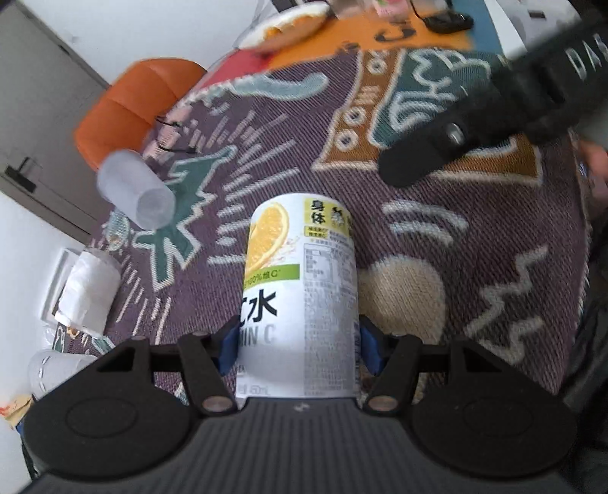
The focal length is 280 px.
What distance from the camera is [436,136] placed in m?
0.076

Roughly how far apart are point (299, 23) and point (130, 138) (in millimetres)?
553

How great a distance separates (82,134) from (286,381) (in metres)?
0.830

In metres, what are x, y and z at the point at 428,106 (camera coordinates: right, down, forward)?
(0.109, -0.127, 0.202)

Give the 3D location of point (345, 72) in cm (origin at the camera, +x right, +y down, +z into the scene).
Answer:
(5.0, -20.4, 26.8)

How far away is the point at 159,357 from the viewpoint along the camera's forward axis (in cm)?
8.5

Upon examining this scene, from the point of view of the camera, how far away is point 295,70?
301 millimetres

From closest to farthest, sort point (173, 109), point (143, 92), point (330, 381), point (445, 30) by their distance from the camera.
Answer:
point (330, 381) → point (445, 30) → point (173, 109) → point (143, 92)

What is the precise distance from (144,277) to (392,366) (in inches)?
11.20

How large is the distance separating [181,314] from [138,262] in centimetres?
12.1

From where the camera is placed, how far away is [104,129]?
0.588 m

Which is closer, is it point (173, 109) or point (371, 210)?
point (371, 210)

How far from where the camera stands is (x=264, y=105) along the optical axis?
318 millimetres

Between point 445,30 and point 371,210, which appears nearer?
point 371,210

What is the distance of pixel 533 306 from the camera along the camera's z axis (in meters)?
0.117

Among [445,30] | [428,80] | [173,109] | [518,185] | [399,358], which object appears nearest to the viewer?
[399,358]

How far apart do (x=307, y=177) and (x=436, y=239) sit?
0.116 m

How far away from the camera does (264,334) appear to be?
11.5 cm

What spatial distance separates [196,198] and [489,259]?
0.276 metres

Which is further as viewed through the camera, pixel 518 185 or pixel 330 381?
pixel 518 185

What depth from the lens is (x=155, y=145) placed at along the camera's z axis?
421mm

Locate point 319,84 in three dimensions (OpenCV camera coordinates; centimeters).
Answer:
(2.0, -19.5, 28.4)

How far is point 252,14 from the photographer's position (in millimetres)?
682
